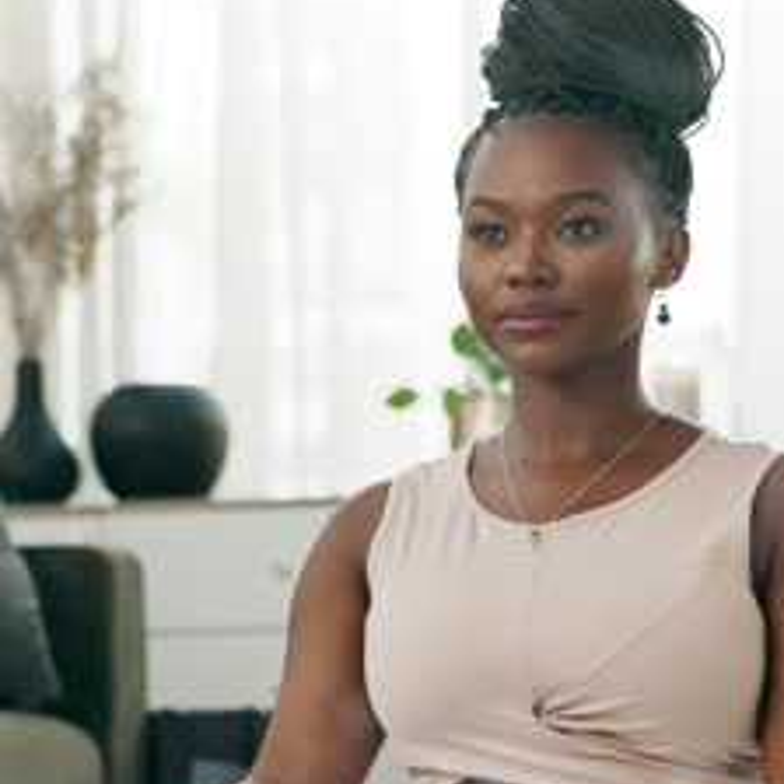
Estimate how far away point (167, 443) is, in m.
4.656
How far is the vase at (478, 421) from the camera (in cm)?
460.9
